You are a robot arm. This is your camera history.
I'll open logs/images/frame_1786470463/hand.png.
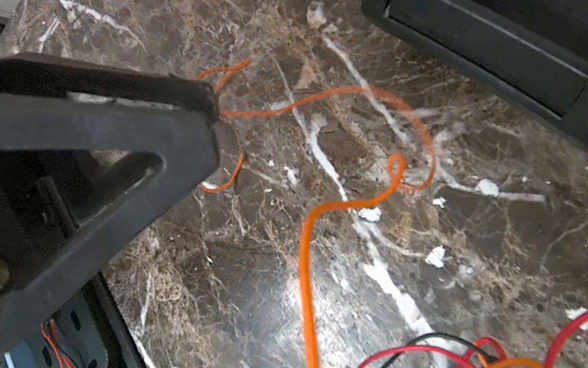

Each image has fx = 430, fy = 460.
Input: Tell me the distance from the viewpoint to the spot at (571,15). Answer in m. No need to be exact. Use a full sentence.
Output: From the viewpoint of this photo, the spot at (571,15) is 0.19 metres away.
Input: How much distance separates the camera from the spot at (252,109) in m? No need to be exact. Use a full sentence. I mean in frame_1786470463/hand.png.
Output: The spot at (252,109) lies at roughly 0.28 metres from the camera.
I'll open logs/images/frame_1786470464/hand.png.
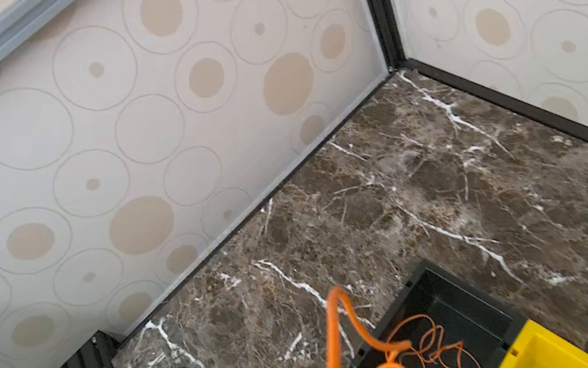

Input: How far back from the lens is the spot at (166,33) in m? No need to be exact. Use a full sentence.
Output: The distance from the camera to the spot at (166,33) is 0.61 metres.
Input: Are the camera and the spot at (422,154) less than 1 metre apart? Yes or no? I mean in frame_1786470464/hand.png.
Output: Yes
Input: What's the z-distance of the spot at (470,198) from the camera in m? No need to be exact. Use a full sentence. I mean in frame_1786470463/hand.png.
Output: The estimated depth of the spot at (470,198) from the camera is 0.21 metres.
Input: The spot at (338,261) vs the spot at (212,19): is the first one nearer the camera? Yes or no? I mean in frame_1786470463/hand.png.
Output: Yes
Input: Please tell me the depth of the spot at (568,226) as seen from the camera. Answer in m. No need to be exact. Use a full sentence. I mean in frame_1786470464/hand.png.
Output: Relative to the camera, the spot at (568,226) sits at a depth of 0.53 metres.
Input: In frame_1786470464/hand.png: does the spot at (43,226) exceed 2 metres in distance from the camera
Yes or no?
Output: No
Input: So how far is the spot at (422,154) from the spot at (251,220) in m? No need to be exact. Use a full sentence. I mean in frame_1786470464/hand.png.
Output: The estimated distance from the spot at (251,220) to the spot at (422,154) is 0.30 metres.
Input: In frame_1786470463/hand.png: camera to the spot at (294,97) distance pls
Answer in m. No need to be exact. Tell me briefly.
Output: The depth at the spot at (294,97) is 0.26 metres.
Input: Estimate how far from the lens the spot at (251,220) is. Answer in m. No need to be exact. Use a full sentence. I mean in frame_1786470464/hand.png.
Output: The distance from the camera to the spot at (251,220) comes out to 0.75 metres.
